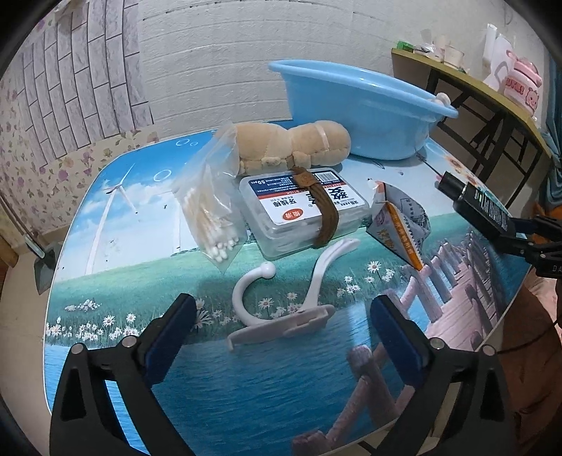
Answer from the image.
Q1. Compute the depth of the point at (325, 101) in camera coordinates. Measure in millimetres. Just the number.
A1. 177

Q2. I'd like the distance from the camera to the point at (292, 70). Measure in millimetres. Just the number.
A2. 159

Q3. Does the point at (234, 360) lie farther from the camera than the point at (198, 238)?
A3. no

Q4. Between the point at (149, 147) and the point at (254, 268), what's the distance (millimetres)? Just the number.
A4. 258

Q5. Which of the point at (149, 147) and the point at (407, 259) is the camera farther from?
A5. point at (149, 147)

